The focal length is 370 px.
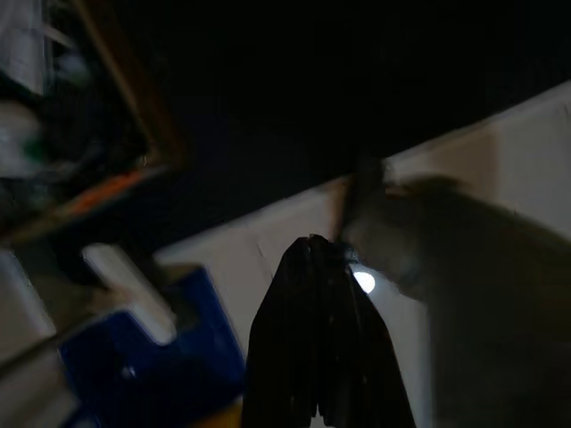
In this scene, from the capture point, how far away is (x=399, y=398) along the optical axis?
6.5 centimetres

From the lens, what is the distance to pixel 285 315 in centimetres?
7.7

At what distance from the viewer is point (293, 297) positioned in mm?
80

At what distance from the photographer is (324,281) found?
83 millimetres

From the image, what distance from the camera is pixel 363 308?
0.254 feet

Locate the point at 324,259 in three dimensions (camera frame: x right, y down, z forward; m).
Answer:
(0.008, 0.011, 0.089)

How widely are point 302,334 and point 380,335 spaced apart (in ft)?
0.051

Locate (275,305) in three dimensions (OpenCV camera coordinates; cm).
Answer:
(-0.4, 2.1, 8.0)

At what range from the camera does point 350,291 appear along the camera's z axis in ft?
0.265

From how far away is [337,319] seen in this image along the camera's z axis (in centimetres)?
7.5

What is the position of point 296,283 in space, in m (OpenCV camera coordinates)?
(0.001, 0.016, 0.084)

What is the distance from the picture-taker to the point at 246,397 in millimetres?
67

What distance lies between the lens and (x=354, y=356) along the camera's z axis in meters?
0.069
